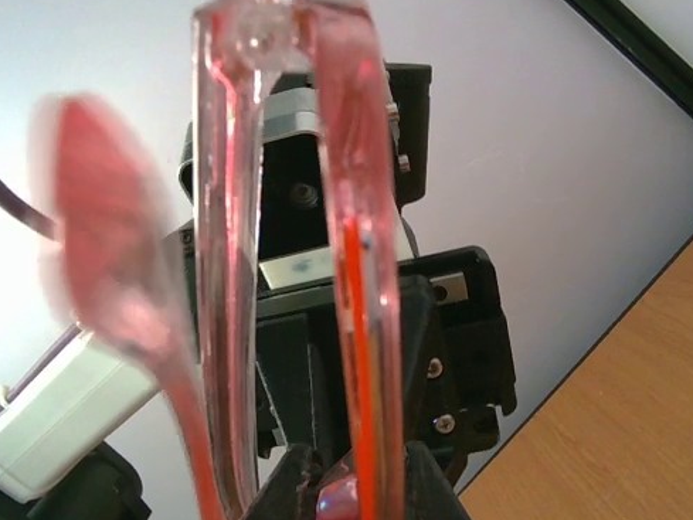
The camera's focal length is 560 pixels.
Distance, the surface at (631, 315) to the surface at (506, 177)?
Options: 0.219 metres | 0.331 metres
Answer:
0.219 metres
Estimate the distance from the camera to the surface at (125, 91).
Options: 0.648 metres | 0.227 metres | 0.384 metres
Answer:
0.648 metres
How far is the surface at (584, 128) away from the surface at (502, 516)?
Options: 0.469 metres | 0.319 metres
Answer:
0.469 metres
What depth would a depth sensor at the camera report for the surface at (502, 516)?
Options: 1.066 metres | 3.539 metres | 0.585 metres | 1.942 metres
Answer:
0.585 metres
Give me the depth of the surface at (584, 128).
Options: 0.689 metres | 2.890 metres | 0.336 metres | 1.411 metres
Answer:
0.689 metres
